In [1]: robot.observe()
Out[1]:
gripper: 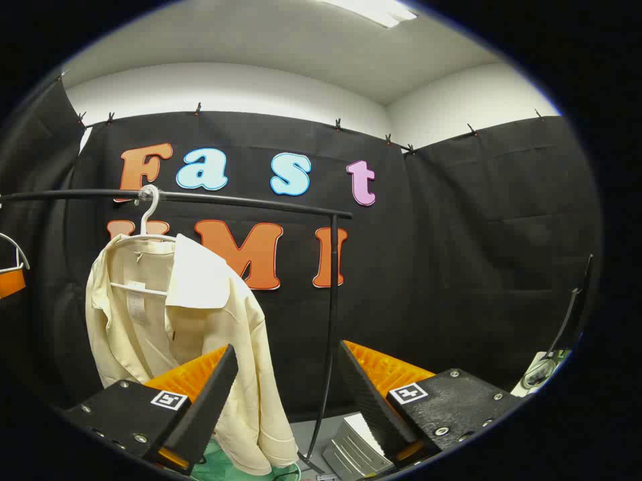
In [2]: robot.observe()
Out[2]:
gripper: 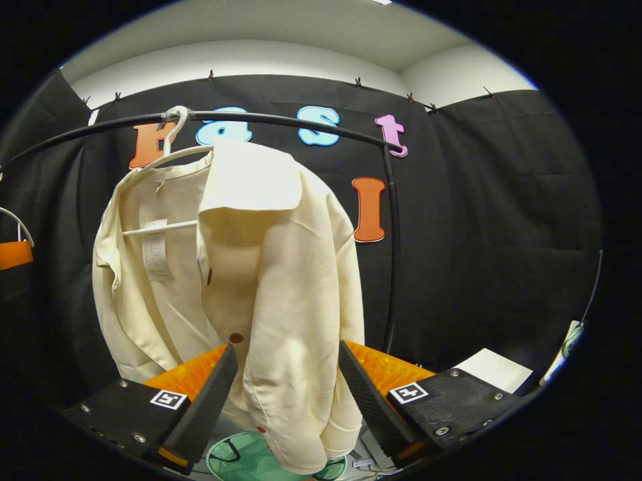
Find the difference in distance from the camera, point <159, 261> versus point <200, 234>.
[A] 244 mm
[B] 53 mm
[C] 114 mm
B
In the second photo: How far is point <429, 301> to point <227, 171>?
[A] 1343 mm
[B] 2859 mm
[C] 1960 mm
A
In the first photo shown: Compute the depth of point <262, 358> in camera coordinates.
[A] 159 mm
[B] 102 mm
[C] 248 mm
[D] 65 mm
C
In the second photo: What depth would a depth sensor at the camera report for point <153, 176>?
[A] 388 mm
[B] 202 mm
B
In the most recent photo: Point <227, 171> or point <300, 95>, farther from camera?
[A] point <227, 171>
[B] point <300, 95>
B
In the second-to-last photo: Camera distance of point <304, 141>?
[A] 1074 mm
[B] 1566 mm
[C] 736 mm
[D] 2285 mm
A
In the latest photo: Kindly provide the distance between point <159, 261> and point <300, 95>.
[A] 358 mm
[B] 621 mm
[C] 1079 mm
C
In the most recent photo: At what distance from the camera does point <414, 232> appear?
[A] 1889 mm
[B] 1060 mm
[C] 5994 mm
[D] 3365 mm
B
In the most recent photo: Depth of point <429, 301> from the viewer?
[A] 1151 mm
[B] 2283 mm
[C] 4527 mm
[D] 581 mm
A
